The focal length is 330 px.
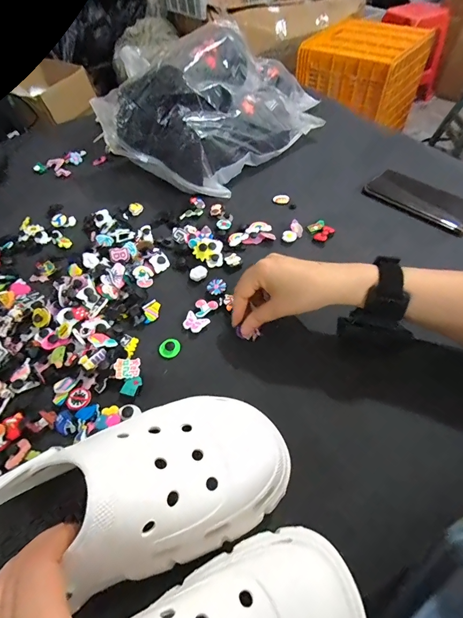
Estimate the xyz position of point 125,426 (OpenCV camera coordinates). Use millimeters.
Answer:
(-82, 90, 253)

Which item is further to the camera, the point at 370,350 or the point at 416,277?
the point at 370,350

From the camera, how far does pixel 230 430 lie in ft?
0.84

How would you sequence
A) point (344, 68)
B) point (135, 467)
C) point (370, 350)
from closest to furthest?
1. point (135, 467)
2. point (370, 350)
3. point (344, 68)

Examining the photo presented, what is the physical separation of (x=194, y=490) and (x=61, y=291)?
0.31 m

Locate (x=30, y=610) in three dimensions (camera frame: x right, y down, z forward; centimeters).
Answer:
(-10.4, 15.6, 17.0)

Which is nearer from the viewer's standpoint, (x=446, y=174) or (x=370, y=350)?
(x=370, y=350)

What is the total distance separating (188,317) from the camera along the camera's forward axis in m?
0.40

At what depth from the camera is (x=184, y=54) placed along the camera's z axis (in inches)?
20.12

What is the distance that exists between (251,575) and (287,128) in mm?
629

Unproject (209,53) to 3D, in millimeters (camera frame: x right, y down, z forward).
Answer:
(-35, -417, 536)

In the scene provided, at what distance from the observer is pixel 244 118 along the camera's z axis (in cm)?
53.9

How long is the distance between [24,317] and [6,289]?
0.239 ft

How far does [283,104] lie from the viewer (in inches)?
24.04

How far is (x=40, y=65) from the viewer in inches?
82.52

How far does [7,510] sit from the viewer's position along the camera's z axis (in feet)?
0.79

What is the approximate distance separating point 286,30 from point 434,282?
2011 millimetres

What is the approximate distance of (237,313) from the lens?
37.5cm

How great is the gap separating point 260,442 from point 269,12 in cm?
218.4

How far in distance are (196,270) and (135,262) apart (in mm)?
90

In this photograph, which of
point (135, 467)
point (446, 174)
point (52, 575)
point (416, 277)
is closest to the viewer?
point (52, 575)

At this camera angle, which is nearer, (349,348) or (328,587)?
(328,587)

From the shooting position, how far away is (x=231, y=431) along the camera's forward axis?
25.6 centimetres
